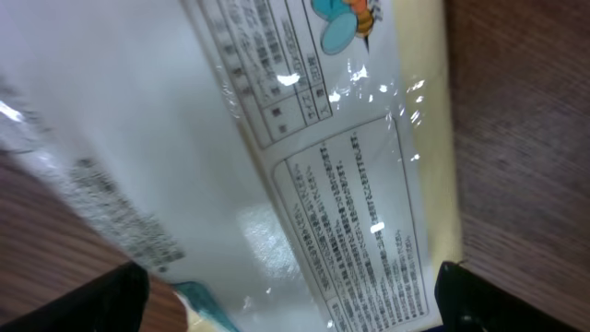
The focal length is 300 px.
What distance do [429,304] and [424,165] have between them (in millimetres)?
70

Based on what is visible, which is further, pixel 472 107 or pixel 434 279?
pixel 434 279

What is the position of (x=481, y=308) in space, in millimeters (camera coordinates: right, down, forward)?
(46, 35, 72)

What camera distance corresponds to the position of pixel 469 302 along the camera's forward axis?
7.7cm

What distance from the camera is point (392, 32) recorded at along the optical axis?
0.090m

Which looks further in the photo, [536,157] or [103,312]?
[536,157]

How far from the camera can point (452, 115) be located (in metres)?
0.099

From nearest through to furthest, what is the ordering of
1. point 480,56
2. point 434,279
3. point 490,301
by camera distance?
point 490,301 → point 480,56 → point 434,279

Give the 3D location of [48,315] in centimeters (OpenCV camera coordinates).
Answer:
(-4.9, 3.1, 6.0)

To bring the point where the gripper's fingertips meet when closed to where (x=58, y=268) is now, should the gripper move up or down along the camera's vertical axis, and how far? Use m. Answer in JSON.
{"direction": "down", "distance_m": 0.020}

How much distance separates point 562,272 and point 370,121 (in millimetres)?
102

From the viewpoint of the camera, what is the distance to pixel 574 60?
0.088 metres

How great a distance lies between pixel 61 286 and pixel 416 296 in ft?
0.608

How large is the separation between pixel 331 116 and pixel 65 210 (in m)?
0.130

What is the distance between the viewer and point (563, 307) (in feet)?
0.413

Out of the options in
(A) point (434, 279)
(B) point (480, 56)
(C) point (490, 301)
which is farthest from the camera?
(A) point (434, 279)

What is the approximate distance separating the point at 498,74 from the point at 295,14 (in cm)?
6.5

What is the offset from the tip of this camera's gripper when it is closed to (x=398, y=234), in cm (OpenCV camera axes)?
(4.3, -0.7, 2.6)

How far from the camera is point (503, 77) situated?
0.302 ft

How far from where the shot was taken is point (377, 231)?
4.75 inches

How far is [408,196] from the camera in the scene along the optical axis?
113 mm

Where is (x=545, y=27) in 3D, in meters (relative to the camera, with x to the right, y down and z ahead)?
(0.073, -0.040, 0.085)

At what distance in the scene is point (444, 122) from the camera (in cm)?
10.0

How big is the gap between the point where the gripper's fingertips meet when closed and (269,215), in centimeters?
3.0

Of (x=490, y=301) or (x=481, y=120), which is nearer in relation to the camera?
(x=490, y=301)

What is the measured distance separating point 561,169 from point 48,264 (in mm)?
234

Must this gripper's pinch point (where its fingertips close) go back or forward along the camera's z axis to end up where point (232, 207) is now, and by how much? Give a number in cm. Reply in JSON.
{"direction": "forward", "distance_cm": 2.3}
